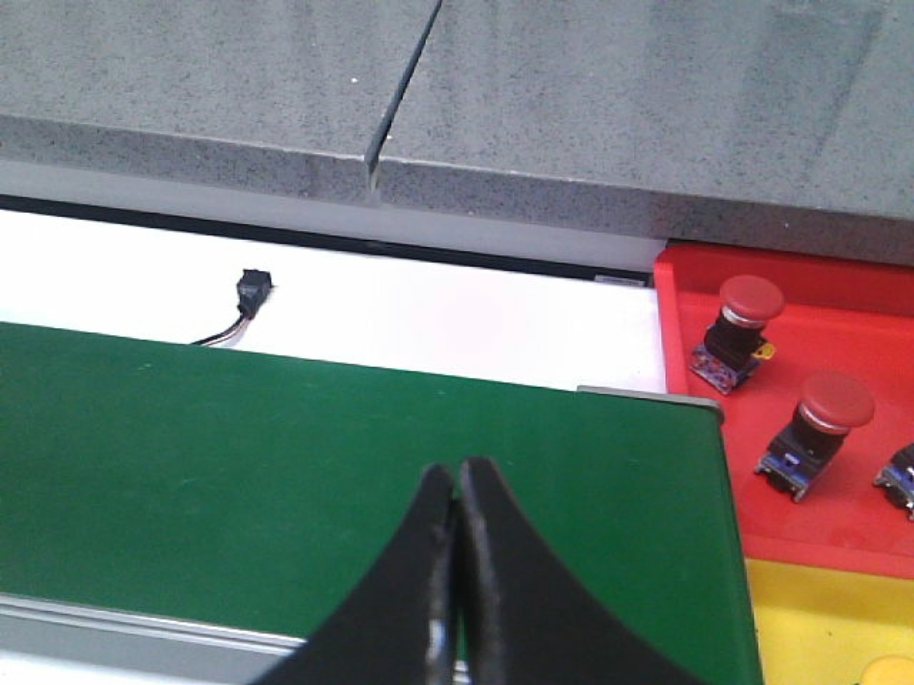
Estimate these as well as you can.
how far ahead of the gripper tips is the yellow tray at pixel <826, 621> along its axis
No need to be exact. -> Estimated 0.19 metres.
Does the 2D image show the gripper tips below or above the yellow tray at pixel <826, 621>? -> In the 2D image, the gripper tips are above the yellow tray at pixel <826, 621>.
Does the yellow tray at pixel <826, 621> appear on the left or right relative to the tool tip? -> My answer: right.
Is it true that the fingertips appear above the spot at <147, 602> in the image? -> Yes.
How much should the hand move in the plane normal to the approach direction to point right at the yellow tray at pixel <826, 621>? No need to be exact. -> It's 0.19 metres to the right and 0.20 metres down in the gripper's frame.
